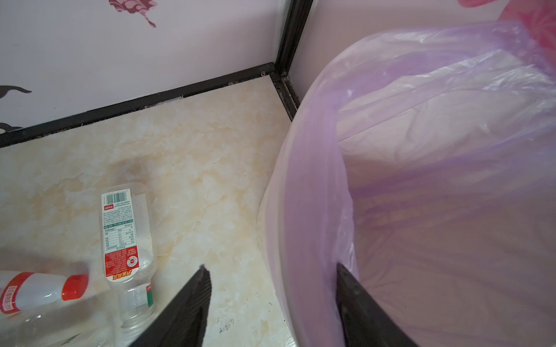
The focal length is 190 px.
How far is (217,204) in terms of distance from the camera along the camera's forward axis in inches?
14.57

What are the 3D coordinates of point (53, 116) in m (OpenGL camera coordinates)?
(-0.419, 0.087, -0.376)

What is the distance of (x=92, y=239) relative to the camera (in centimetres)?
32.4

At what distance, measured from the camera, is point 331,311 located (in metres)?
0.075

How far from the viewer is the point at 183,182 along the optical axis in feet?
1.215

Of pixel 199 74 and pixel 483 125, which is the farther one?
pixel 199 74

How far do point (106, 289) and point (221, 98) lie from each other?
37.9cm

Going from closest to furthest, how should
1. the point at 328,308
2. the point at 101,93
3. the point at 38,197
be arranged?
the point at 328,308 < the point at 38,197 < the point at 101,93

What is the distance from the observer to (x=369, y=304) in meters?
0.067

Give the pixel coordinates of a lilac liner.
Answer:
[421, 150]

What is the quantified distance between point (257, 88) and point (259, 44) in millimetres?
94

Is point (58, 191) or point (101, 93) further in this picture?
point (101, 93)

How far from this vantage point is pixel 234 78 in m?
0.471

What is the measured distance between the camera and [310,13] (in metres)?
0.380

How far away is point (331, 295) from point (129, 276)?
307 mm

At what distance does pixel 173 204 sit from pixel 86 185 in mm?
153

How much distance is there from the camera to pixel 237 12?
0.370 m

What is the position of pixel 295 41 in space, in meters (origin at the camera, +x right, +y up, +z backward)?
(0.058, 0.257, -0.432)
